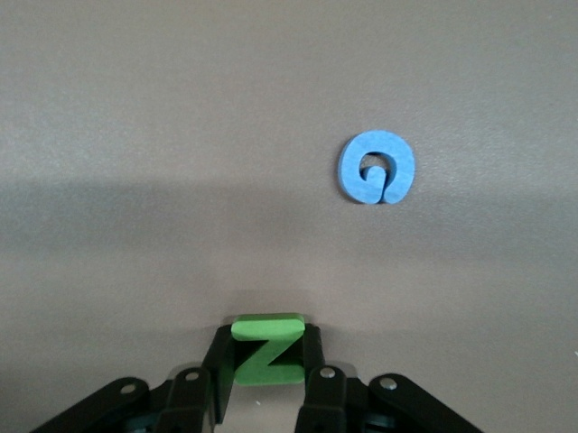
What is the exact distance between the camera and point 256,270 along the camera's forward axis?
15.7cm

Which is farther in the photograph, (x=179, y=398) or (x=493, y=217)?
(x=493, y=217)

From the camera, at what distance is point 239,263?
0.515 ft

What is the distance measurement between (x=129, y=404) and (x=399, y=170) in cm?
12.8

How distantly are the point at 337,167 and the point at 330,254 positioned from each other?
39 millimetres

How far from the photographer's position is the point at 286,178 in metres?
0.154

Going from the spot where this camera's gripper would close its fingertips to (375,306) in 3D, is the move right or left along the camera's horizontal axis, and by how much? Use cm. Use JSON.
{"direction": "right", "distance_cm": 4.9}

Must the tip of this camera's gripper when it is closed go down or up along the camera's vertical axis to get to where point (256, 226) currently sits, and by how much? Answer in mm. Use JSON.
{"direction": "up", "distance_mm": 56}

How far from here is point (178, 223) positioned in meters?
0.155

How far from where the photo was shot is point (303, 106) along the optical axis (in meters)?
0.152

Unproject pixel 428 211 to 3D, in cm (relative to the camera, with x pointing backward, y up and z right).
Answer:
(-15.7, 0.3, 6.2)

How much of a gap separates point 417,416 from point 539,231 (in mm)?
114

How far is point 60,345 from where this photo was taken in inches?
6.22

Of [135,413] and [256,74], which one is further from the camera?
[256,74]

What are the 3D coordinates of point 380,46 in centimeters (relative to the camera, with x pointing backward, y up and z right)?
(-15.0, 7.4, 3.9)

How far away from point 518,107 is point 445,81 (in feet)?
0.116

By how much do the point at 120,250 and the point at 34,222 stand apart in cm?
3.9

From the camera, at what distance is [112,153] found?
0.151 meters

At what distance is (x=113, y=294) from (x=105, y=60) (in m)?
0.102

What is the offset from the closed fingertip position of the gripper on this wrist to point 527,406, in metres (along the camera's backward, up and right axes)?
(-0.003, -0.031, 0.125)

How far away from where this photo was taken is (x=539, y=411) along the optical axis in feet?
0.548

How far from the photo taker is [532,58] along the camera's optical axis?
6.00 inches

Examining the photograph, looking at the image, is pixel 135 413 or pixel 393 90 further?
pixel 393 90

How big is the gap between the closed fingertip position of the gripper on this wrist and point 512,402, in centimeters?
12.1

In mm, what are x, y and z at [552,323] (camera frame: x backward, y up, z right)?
(-163, -50, 123)
